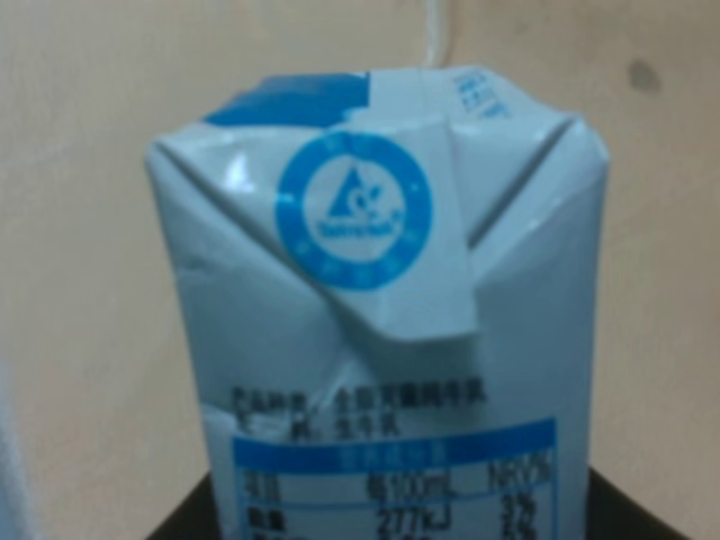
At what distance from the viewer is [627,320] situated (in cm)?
35.7

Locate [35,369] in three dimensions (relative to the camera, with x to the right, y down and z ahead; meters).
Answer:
(-0.154, 0.047, 0.327)

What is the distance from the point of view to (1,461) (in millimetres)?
312

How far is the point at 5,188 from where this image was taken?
1.158ft

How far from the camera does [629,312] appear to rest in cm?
35.8

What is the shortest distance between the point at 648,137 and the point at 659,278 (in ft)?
0.28

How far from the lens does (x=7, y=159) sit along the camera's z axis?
0.36 meters

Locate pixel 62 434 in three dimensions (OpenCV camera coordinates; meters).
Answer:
(-0.137, 0.075, 0.317)

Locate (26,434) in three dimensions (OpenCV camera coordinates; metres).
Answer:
(-0.154, 0.075, 0.317)

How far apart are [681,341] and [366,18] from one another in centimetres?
24.4

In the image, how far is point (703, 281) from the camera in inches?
14.30

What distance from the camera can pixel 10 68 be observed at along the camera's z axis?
14.82 inches

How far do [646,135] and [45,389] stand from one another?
342mm

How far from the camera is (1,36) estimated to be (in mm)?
383

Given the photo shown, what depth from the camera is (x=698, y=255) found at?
36.8cm
